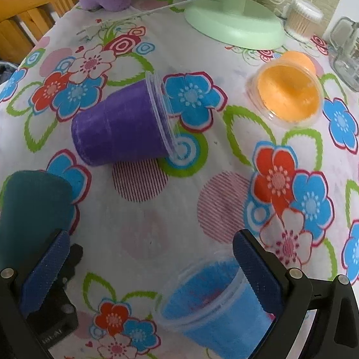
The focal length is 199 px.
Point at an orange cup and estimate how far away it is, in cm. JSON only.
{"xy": [287, 92], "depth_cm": 18.6}
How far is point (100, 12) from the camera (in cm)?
28.2
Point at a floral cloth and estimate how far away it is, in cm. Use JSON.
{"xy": [152, 211], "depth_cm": 17.5}
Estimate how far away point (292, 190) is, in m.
0.16
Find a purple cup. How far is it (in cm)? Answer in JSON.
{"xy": [120, 124], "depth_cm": 13.5}
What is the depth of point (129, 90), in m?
0.14
